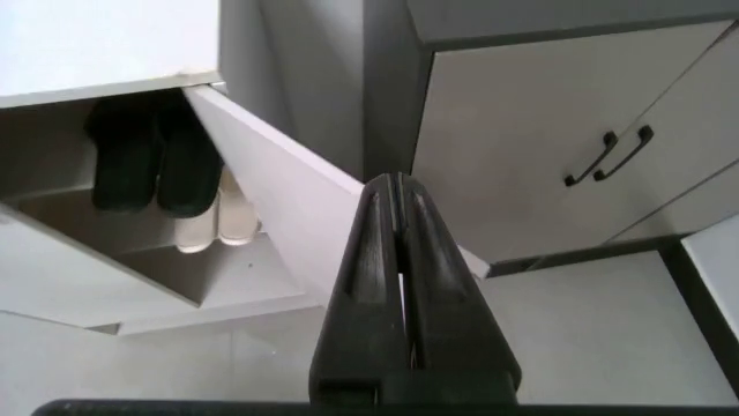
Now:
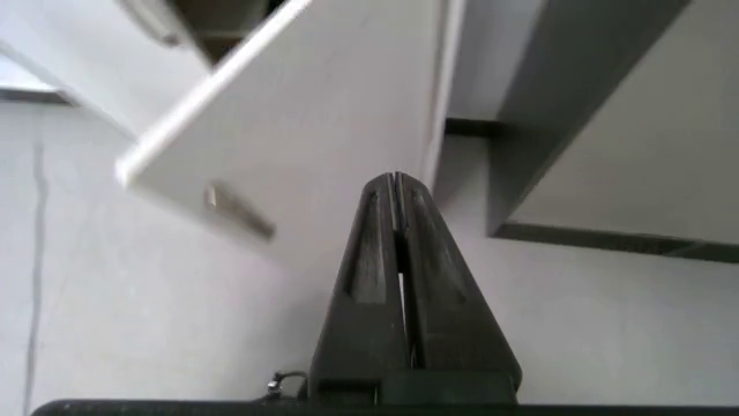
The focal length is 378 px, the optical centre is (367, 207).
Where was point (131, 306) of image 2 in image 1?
out of view
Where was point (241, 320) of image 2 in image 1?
out of view
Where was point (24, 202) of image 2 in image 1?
out of view
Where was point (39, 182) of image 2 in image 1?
out of view
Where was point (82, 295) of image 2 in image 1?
out of view
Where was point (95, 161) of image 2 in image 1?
out of view
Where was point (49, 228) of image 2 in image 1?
out of view
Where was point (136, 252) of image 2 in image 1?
out of view
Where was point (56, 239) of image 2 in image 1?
out of view
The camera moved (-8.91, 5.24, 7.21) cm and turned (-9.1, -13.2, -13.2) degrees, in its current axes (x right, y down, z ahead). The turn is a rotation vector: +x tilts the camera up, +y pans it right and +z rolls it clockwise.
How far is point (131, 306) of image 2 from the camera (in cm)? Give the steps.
In image 1: out of view, so can't triangulate
Depth ≈ 108.0 cm
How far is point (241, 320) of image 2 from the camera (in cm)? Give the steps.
In image 1: out of view, so can't triangulate
Depth ≈ 103.7 cm
